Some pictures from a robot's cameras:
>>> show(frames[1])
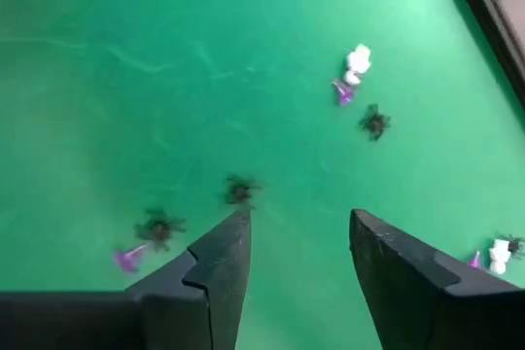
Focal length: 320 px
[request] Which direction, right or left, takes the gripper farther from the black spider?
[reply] left
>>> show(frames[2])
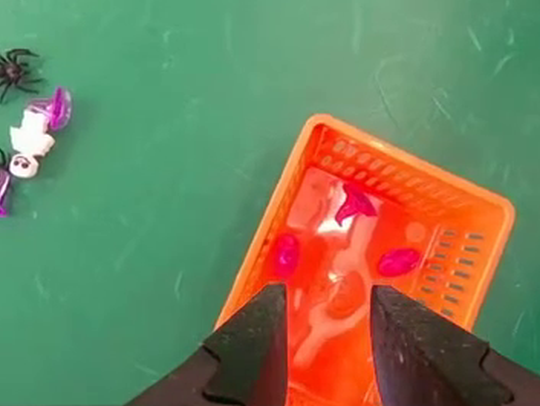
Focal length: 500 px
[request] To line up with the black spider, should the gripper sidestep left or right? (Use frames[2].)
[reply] left
